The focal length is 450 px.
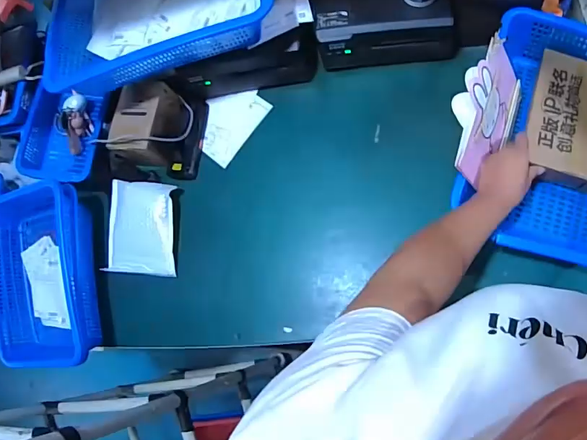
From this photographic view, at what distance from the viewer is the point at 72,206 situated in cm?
78.7

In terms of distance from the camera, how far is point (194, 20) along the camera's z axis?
2.358ft

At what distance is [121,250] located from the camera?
2.791 feet

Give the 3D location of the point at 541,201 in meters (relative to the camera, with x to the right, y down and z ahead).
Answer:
(0.416, -0.028, 0.673)

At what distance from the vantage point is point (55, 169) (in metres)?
0.835

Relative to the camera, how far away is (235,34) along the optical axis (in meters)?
0.713

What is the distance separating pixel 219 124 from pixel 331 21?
0.978 feet

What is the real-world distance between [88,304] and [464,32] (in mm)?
872

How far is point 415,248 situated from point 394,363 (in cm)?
26.8

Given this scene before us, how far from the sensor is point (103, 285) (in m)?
0.857

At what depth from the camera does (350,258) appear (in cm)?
78.1

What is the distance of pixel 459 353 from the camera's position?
0.850 ft

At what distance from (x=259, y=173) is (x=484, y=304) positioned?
1.917ft

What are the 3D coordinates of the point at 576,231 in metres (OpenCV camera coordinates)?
(0.474, 0.027, 0.650)

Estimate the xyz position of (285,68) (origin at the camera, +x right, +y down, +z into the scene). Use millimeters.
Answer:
(-23, -276, 792)

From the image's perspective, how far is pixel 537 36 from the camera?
660 millimetres

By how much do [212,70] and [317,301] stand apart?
18.48 inches

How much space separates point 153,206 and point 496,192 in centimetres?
61.9
